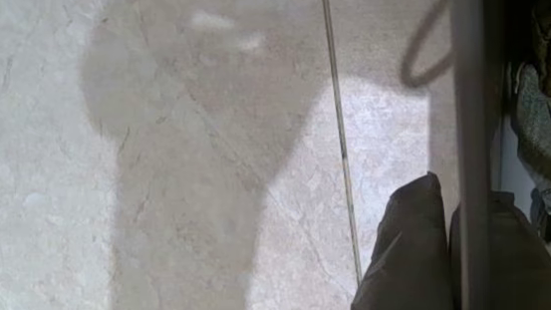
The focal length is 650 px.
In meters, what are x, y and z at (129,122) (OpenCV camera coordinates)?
(-0.085, -0.018, 0.409)

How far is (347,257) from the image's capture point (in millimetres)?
394

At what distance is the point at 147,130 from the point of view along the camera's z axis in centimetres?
40.7

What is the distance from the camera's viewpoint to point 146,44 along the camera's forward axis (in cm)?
39.1

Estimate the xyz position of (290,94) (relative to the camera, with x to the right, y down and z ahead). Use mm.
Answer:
(9, -33, 374)

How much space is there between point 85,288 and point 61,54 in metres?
0.155

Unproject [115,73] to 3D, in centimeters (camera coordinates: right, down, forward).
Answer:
(-9.0, -4.5, 40.2)

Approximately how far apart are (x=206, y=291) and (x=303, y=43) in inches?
6.85

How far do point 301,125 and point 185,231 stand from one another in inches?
4.15

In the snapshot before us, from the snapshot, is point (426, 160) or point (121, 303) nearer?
point (426, 160)

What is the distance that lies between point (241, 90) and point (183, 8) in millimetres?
52

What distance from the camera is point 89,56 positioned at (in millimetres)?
404

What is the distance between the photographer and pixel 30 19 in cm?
40.8

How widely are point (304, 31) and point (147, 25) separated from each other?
8.9 cm

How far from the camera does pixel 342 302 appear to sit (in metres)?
0.406

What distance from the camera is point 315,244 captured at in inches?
15.65

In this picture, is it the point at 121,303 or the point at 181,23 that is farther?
the point at 121,303

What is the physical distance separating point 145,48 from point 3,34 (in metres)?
0.087

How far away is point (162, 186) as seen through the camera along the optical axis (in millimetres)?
416

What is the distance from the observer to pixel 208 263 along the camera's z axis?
42.2 centimetres
